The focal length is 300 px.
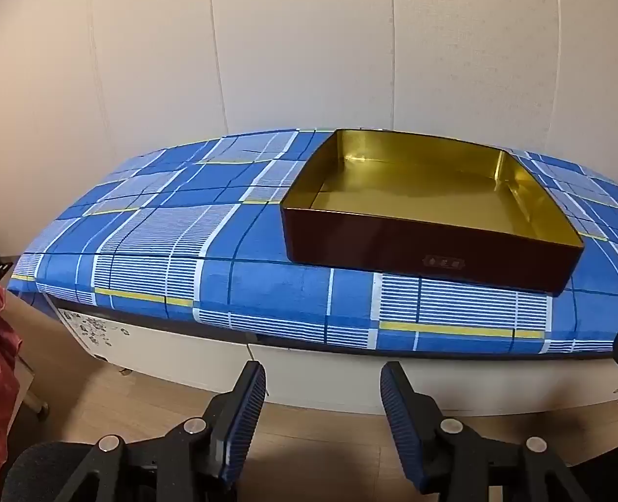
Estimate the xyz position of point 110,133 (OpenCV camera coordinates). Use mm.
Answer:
(-576, -361, 687)

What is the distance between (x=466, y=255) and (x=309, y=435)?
452 millimetres

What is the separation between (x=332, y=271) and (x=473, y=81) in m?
0.545

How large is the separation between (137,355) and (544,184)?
0.788m

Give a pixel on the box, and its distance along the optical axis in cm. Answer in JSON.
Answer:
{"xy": [432, 260], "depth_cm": 21.5}

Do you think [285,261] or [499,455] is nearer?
[499,455]

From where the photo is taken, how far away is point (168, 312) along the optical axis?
10.96 inches

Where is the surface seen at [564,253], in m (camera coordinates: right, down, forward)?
(0.203, -0.005, 0.175)

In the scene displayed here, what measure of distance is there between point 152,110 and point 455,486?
2.783 feet

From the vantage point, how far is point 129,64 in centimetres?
56.2

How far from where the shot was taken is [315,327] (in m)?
0.242

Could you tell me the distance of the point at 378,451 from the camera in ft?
1.442

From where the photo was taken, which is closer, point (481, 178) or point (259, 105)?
point (481, 178)

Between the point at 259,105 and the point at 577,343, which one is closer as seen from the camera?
the point at 577,343

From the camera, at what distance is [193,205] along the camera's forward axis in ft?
1.195

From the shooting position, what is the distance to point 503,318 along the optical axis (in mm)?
208

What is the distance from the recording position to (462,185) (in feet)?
1.237

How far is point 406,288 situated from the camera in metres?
0.230
